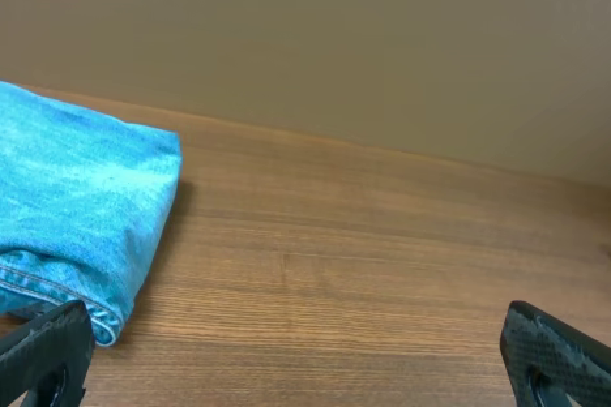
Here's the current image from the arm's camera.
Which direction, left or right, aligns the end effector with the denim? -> left
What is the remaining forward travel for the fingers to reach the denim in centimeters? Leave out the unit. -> 20.4
